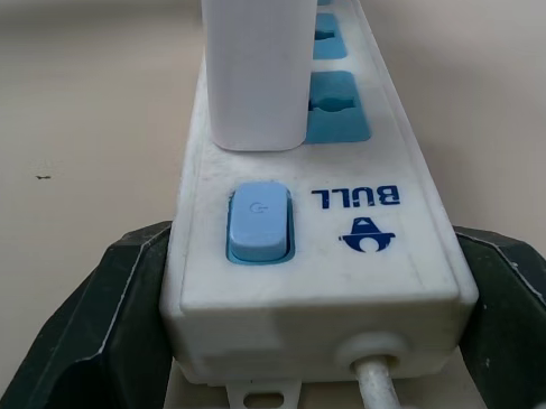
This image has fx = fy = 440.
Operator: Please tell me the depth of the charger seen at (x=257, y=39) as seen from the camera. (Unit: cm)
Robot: ~8.1 centimeters
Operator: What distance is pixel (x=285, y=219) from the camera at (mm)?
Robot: ~81 millimeters
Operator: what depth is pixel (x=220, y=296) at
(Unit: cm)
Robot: ~7.3 centimeters
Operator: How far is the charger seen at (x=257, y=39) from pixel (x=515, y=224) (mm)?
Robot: ~91 millimeters
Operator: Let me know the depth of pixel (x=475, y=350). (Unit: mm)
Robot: ~78 millimeters
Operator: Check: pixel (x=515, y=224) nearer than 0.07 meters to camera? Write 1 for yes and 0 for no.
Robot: 0
